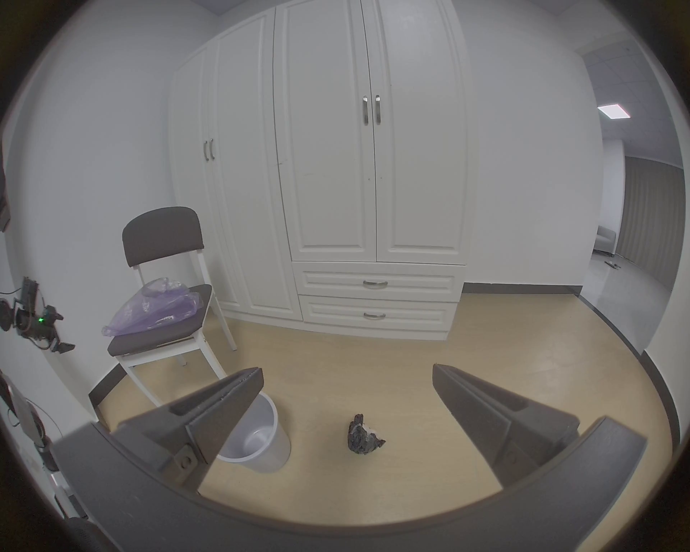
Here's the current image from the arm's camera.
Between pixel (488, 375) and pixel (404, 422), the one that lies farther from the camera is pixel (488, 375).
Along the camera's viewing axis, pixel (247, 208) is 80.3 centimetres out.
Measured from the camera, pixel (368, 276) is 82.7 centimetres away.
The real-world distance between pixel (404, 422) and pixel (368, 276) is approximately 61.0 centimetres.
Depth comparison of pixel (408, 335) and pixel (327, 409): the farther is pixel (408, 335).
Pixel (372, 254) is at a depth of 78.6 centimetres.
